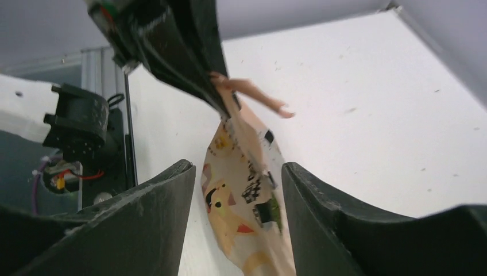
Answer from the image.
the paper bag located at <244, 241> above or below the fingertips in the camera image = below
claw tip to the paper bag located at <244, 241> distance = 155 mm
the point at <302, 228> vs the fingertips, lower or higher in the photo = lower
